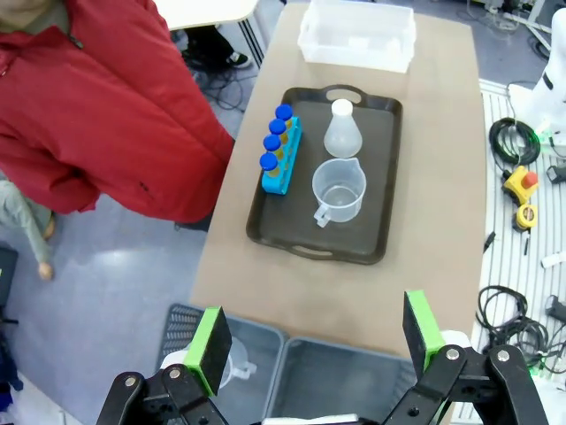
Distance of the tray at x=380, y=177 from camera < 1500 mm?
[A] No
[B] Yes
[B]
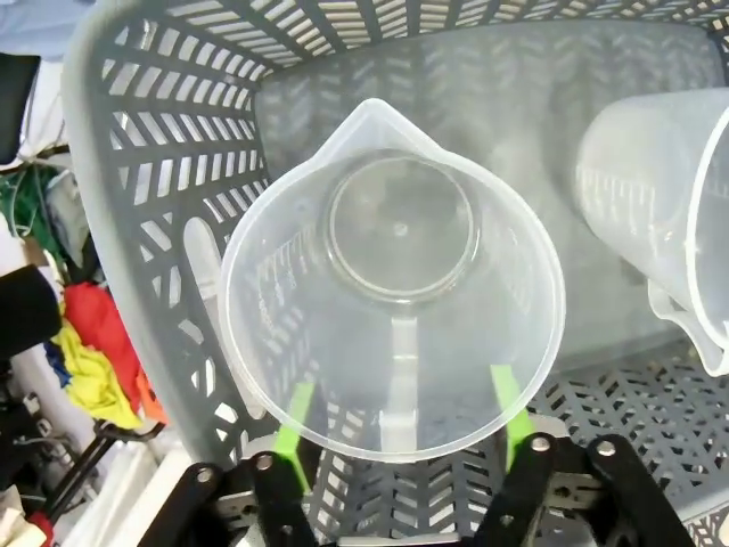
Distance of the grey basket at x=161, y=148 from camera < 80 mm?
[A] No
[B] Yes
[A]
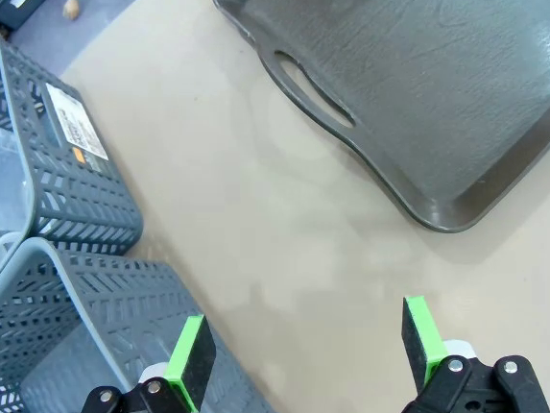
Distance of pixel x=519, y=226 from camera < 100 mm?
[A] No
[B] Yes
[A]
